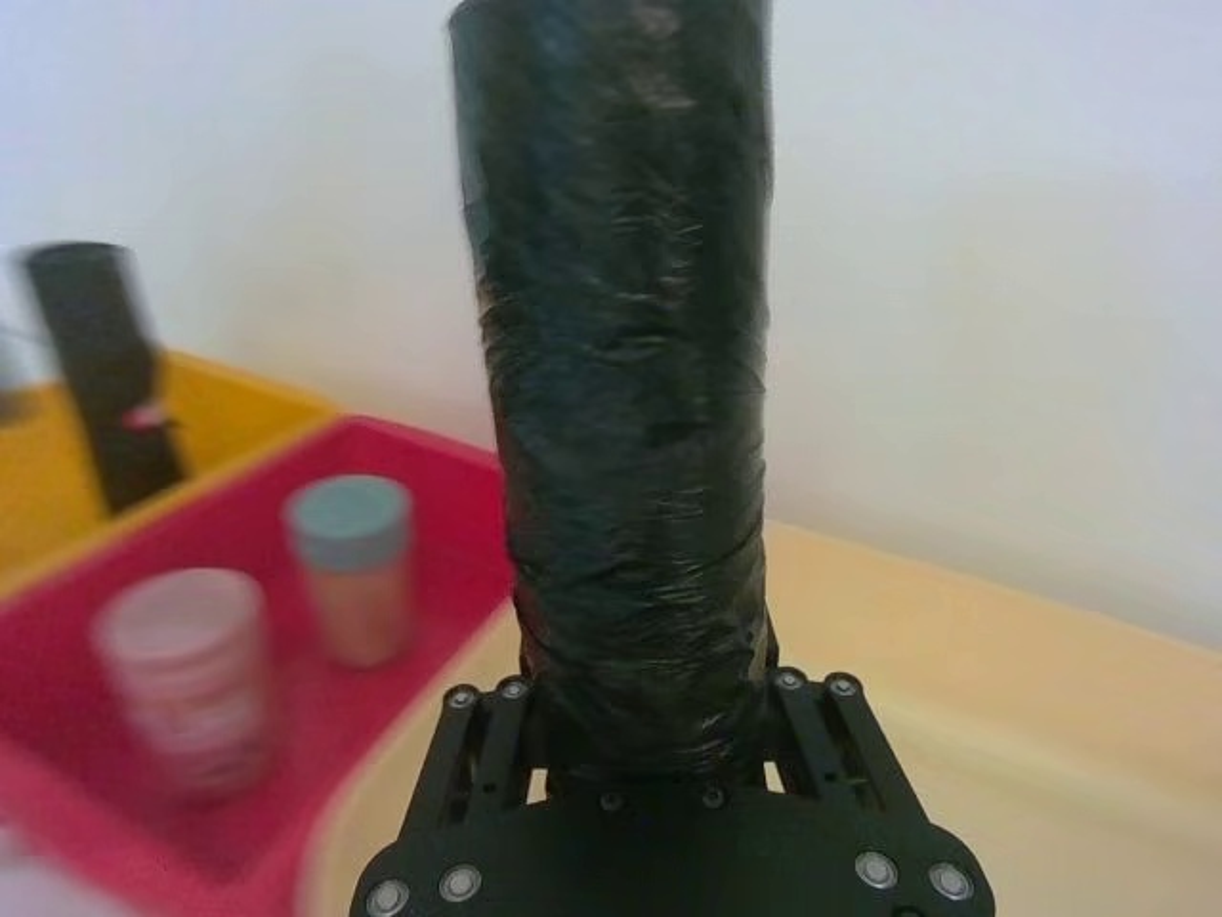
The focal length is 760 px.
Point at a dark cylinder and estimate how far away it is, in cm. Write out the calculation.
Pixel: (79, 277)
Opposite edges: (68, 383), (155, 353)
Size in pixels = sqrt((155 - 68)^2 + (383 - 353)^2) = 92 px
Physical size: about 4.6 cm
Depth = focal length * physical size / size in pixels = 760 * 4.6 / 92 = 38.0 cm
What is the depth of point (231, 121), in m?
0.476
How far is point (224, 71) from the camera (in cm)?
46.2
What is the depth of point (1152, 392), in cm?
31.6
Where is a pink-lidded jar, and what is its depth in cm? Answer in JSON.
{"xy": [180, 640], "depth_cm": 26.2}
